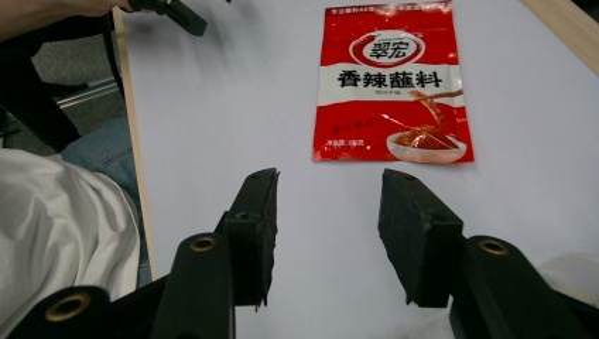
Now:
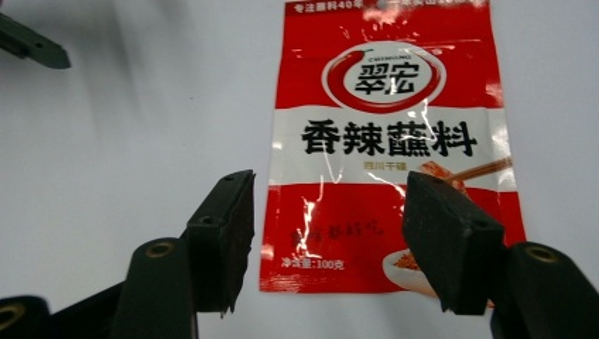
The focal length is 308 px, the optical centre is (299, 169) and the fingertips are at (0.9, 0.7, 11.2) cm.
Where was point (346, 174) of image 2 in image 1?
[365, 97]
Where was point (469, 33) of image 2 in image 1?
[439, 25]
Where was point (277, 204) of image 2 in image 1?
[323, 114]
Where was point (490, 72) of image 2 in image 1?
[451, 46]
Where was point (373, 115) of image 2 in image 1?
[381, 68]
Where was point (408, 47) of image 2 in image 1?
[402, 33]
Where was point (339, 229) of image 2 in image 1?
[361, 123]
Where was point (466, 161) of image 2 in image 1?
[435, 90]
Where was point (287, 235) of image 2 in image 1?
[330, 128]
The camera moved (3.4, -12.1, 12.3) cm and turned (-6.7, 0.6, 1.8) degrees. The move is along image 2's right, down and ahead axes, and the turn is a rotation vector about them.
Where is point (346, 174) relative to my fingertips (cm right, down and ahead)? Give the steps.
Match in image 1: (365, 97)
Lens distortion: small
With the camera's turn undone = (365, 97) rotated by (6.7, -0.6, -1.8) degrees = (361, 56)
Shift in y = 56 - 174 = -118 px
Pixels from centre = 56 - 169 = -113 px
Depth = (focal length * move down - pixels from centre * move ahead) / shift = (308 * (-12.1) - (-113) * 12.3) / (-118) = (-3726.8 - (-1389.9)) / (-118) = -2336.9 / (-118) = 19.8 cm
Right of the camera = (x - centre x) * depth / focal length = (346 - 299) * 19.8 / 308 = 3.0 cm
Down from the camera = (y - centre y) * depth / focal length = (174 - 169) * 19.8 / 308 = 0.3 cm
Offset = (right, down, depth) - fingertips = (3.0, 0.3, 19.8) - (0.9, 0.7, 11.2) = (2.1, -0.4, 8.6) cm
Between the fingers? no
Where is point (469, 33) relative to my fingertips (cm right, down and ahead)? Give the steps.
Match in image 1: (439, 25)
Lens distortion: small
With the camera's turn undone = (439, 25) rotated by (6.7, -0.6, -1.8) degrees = (439, -25)
Shift in y = -25 - 33 = -58 px
Pixels from centre = -25 - 169 = -194 px
Depth = (focal length * move down - pixels from centre * move ahead) / shift = (308 * (-12.1) - (-194) * 12.3) / (-58) = (-3726.8 - (-2386.2)) / (-58) = -1340.6 / (-58) = 23.1 cm
Right of the camera: about 12.9 cm
Down from the camera: about -10.3 cm
Offset = (right, down, depth) - fingertips = (12.9, -10.3, 23.1) - (0.9, 0.7, 11.2) = (12.0, -11.0, 11.9) cm
Between the fingers? no
